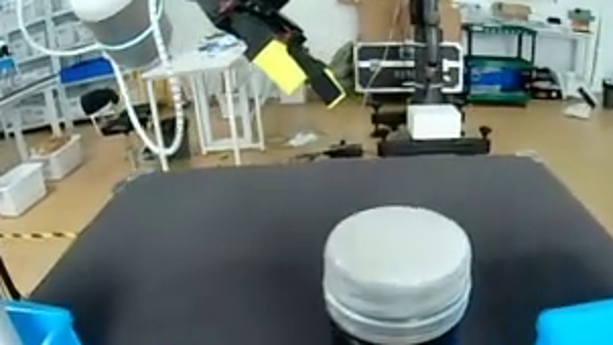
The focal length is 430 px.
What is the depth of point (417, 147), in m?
2.451
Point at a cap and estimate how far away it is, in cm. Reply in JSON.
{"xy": [396, 264], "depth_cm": 10.6}
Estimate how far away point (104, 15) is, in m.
0.383
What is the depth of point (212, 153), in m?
2.864
